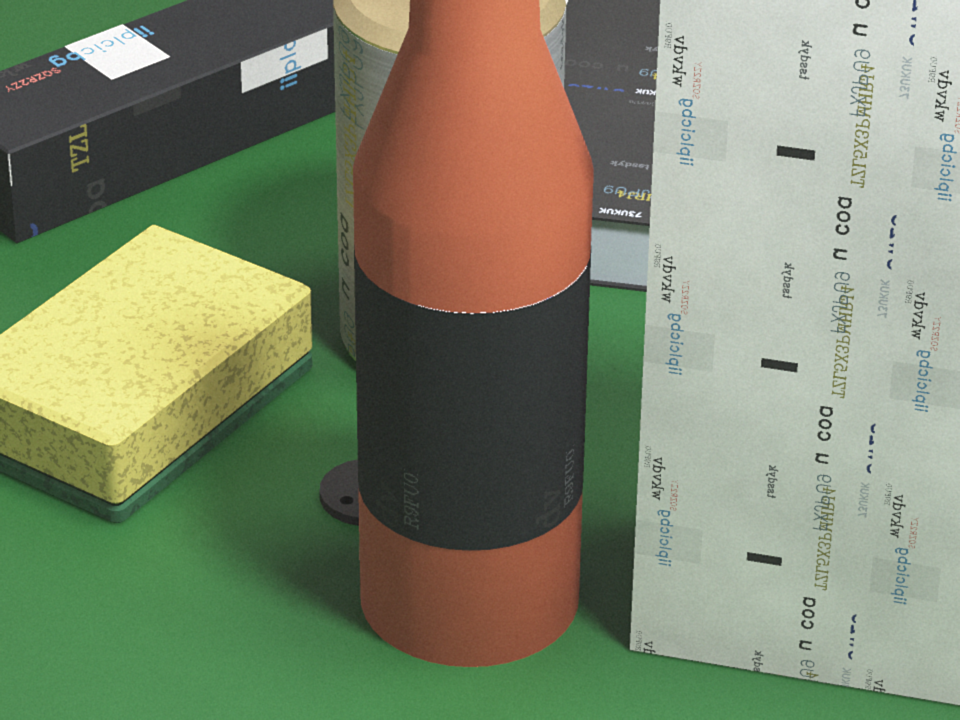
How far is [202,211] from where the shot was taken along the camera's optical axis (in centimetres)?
103.3

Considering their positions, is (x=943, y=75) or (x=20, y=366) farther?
(x=20, y=366)

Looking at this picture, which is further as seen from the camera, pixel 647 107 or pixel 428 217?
pixel 647 107

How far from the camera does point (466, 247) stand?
2.543ft

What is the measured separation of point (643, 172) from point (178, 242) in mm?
150

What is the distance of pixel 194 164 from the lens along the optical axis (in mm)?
1051

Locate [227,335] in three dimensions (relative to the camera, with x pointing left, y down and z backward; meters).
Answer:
(0.073, -0.007, -0.924)

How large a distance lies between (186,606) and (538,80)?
0.193 metres

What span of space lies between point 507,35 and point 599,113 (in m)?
0.278

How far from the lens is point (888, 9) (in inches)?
28.72

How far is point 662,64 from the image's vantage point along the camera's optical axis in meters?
0.752

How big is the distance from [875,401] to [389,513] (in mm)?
132

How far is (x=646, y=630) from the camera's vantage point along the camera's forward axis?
85.3 cm

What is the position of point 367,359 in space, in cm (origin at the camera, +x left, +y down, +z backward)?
(2.9, 0.0, -81.4)

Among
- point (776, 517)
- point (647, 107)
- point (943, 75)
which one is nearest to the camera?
point (943, 75)

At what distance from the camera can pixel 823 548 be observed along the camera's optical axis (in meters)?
0.823

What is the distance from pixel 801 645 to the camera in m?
0.843
